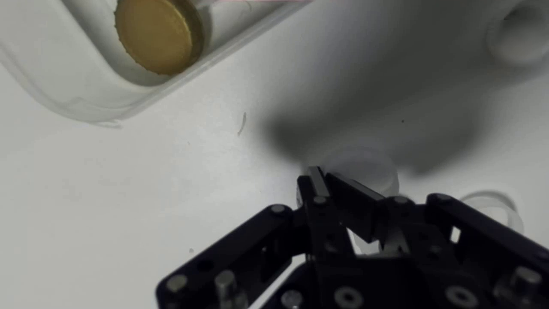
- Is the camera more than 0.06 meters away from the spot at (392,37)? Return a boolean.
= True
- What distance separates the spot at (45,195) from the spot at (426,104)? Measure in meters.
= 0.234
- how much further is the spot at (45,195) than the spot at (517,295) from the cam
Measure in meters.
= 0.100
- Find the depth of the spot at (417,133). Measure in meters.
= 0.156
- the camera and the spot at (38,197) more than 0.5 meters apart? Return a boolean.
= False
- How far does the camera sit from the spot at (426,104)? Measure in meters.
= 0.150
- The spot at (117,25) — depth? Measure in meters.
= 0.131
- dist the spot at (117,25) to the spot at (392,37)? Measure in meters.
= 0.127
